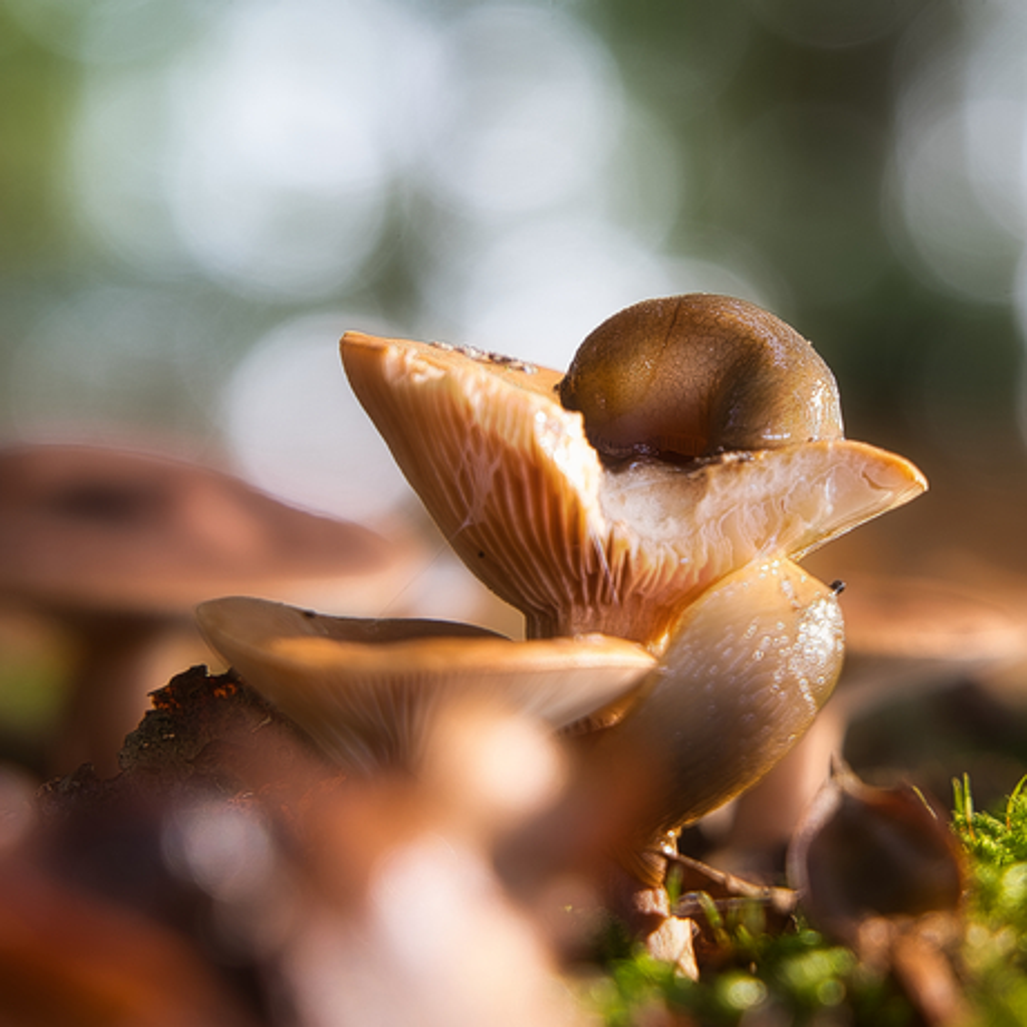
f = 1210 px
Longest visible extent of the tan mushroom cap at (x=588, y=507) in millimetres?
53

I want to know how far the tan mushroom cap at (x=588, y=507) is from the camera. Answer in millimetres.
110

